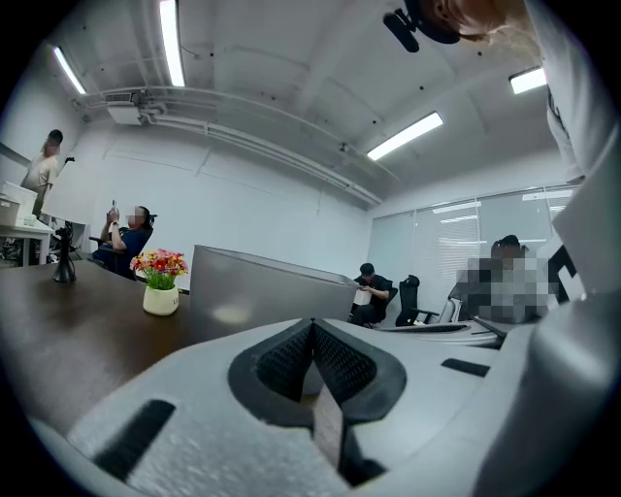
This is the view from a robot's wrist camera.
farther from lens, the surface at (226, 186) or the surface at (329, 160): the surface at (329, 160)
the surface at (376, 314) observed depth: 2.04 m
the surface at (388, 173) camera depth: 3.11 m
larger camera distance the surface at (303, 259) or the surface at (232, 248): the surface at (303, 259)
the surface at (326, 298) camera range: 0.21 m
the surface at (303, 259) / the surface at (376, 314) distance: 1.66 m
